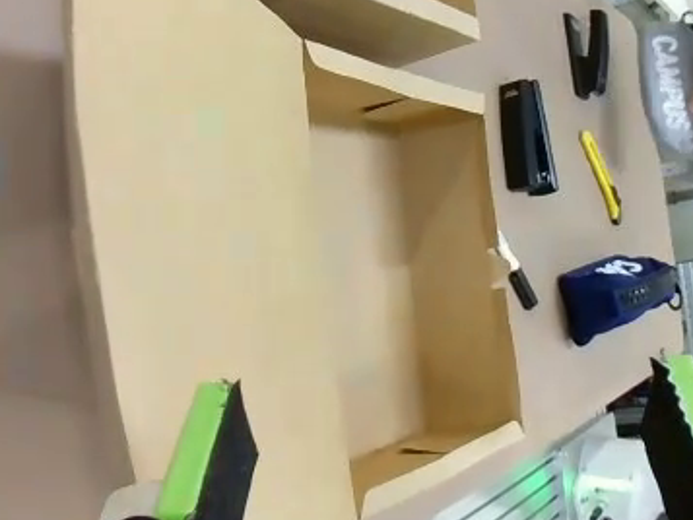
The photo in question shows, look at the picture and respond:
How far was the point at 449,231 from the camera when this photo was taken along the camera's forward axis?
0.510m

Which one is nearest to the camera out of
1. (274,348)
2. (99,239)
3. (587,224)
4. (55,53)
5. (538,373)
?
(99,239)

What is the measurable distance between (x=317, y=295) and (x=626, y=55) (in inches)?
37.09

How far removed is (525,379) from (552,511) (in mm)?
414

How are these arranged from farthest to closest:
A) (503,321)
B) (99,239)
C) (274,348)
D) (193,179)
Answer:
(503,321)
(274,348)
(193,179)
(99,239)

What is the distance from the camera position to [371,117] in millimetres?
493

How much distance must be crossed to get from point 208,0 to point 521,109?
49.7 cm

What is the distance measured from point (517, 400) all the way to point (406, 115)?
0.215 m

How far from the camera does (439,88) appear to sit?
452mm

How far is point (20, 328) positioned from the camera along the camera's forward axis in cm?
30.6

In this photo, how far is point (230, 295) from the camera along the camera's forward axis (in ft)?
0.790

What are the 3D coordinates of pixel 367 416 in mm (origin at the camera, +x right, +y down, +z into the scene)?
(14, 109, 483)

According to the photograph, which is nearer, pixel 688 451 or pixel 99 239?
pixel 688 451

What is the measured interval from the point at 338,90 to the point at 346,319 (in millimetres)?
156

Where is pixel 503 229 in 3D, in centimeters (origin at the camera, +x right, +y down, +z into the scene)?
(15.1, -2.8, 66.5)

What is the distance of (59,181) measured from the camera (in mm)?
328

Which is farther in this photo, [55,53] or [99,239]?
[55,53]

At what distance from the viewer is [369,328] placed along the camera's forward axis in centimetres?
49.6

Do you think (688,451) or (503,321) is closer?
(688,451)

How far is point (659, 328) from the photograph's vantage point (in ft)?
3.319

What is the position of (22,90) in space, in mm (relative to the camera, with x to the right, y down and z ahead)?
(-161, -80, 314)

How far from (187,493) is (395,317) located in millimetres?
414

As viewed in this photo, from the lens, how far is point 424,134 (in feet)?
1.706
